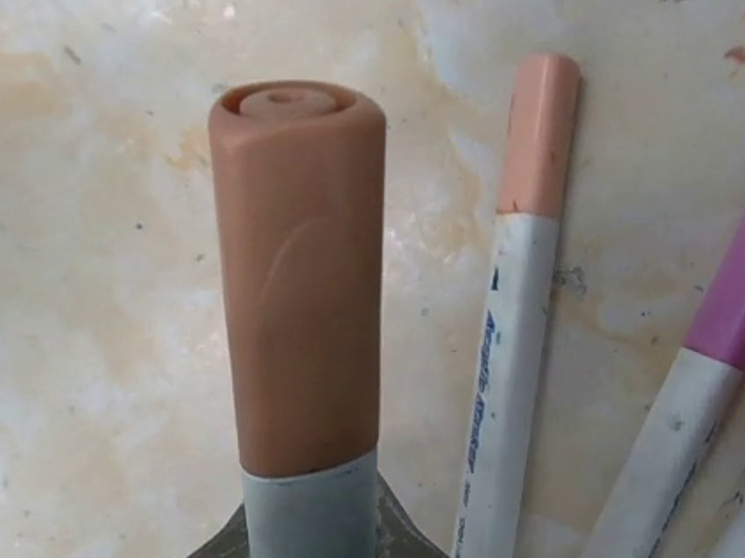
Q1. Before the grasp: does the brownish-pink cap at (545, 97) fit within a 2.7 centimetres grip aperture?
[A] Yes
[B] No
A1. [A] Yes

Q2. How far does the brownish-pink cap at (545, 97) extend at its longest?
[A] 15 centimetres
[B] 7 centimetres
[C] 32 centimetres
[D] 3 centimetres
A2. [D] 3 centimetres

